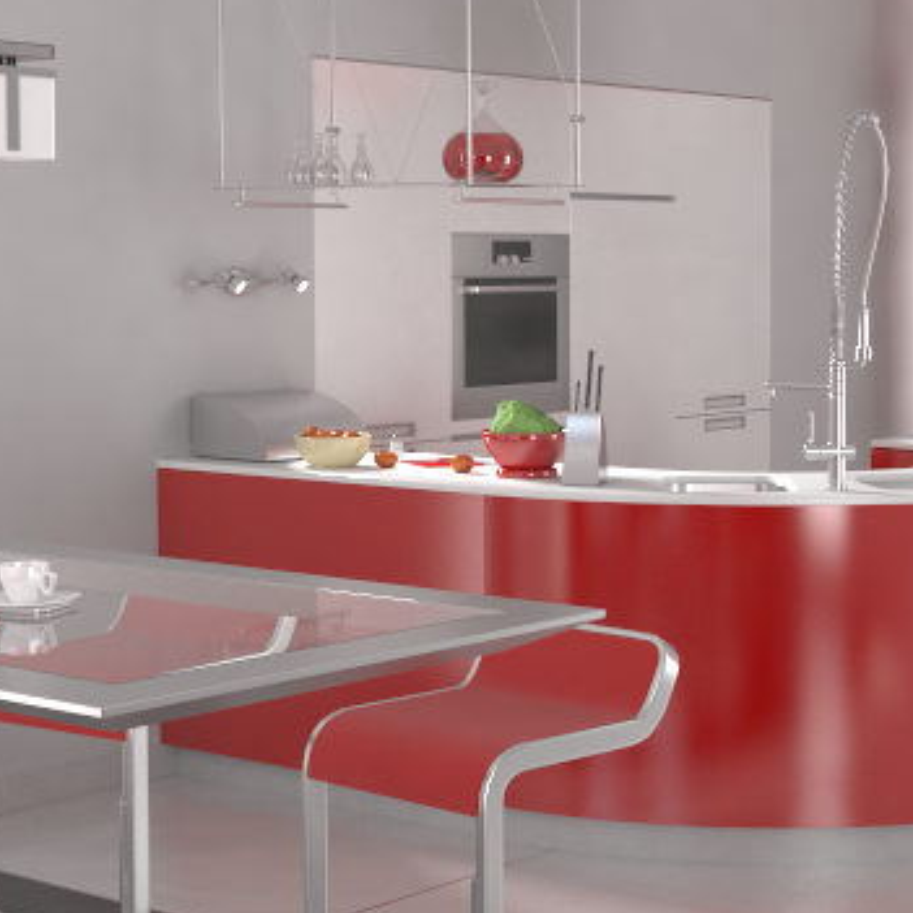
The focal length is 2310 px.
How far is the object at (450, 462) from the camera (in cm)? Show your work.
Edge pixels: (399, 459), (490, 464)
Real size: about 24.9 cm
Size in the image = sqrt((490 - 399)^2 + (464 - 459)^2) = 91 px
Distance = focal length * real size / size in the image = 2310 * 24.9 / 91 = 632.1 cm
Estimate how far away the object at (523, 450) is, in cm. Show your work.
Edge pixels: (483, 443), (565, 445)
Real size: about 20.9 cm
Size in the image = sqrt((565 - 483)^2 + (445 - 443)^2) = 82 px
Distance = focal length * real size / size in the image = 2310 * 20.9 / 82 = 588.8 cm
